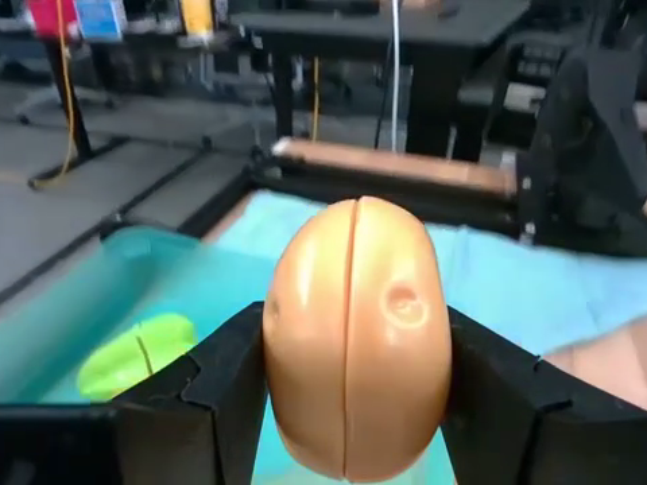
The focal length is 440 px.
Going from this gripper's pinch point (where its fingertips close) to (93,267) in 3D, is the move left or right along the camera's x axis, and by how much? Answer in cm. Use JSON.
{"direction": "left", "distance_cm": 16.6}

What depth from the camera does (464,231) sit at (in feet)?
1.45

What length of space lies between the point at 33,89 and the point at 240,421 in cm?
446.3

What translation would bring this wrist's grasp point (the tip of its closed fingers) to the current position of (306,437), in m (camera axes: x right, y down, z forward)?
(-0.009, 0.012, -0.039)

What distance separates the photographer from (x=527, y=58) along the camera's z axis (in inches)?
8.55

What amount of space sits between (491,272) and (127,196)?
2.21 m

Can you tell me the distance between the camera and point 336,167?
0.55 m

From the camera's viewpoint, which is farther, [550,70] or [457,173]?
[457,173]

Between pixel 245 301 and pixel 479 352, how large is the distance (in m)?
0.26

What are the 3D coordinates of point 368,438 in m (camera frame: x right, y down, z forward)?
(0.007, 0.030, 0.067)

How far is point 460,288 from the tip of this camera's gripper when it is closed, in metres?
0.28

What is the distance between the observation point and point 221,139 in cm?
289.8

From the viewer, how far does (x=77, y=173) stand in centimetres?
246.4

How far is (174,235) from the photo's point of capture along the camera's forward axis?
31.5 cm

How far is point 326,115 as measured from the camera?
9.903 ft

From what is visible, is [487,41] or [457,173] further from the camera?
[487,41]

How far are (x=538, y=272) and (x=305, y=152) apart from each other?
1.073ft

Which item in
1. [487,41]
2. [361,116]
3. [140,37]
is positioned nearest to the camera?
[487,41]

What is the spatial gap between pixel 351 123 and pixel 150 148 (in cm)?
130.5

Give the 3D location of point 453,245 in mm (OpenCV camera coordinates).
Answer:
(124, 3, 422)

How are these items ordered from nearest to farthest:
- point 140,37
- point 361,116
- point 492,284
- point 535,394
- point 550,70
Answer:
point 535,394, point 550,70, point 492,284, point 140,37, point 361,116

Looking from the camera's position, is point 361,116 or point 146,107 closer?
point 361,116

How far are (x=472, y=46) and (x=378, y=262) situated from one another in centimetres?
69.5

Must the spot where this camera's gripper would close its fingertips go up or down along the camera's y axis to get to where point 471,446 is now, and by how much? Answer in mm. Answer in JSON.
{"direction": "down", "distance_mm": 18}

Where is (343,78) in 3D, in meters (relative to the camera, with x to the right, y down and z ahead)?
(0.133, -1.132, 3.030)

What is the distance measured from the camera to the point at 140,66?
11.157ft

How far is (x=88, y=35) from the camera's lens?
177.8cm
